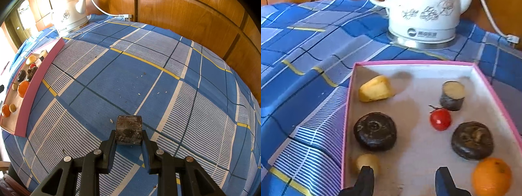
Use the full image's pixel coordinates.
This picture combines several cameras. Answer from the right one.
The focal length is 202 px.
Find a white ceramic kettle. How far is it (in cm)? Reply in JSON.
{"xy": [424, 5], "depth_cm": 32.0}
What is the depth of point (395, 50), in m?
0.370
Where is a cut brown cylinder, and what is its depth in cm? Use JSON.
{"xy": [452, 95], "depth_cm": 25.1}
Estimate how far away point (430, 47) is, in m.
0.384
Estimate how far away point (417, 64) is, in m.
0.295
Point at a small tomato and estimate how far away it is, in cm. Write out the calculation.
Location: (440, 119)
Opposite edges: (440, 108), (440, 131)
Size in pixels = 131 - 108 = 23 px
Real size ≈ 2.6 cm
Distance = focal length · real size / size in pixels = 202 · 2.6 / 23 = 22.8 cm
